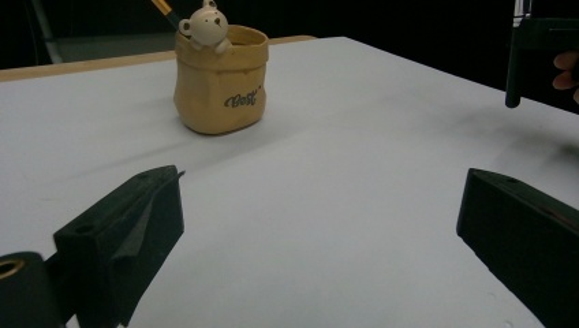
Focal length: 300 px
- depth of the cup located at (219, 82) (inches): 9.3
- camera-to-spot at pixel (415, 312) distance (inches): 6.1
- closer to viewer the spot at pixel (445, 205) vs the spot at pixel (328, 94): spot at pixel (445, 205)
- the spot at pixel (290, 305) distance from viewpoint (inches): 5.9
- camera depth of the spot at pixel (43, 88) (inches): 11.8
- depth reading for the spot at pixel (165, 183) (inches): 3.2
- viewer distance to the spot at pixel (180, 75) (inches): 9.7
